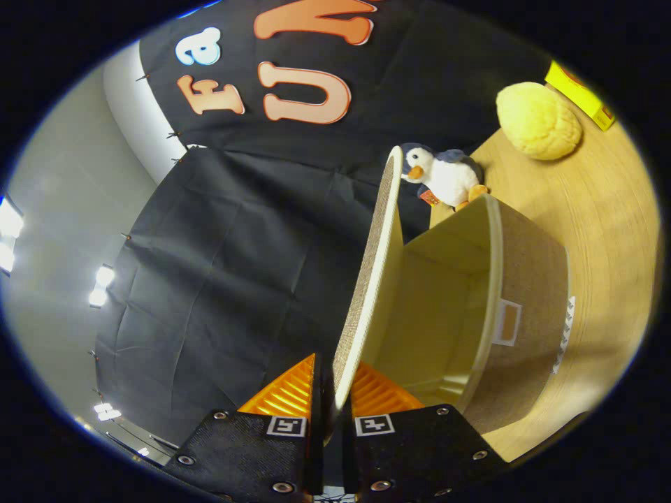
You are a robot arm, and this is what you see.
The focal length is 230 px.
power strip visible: no
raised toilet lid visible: no
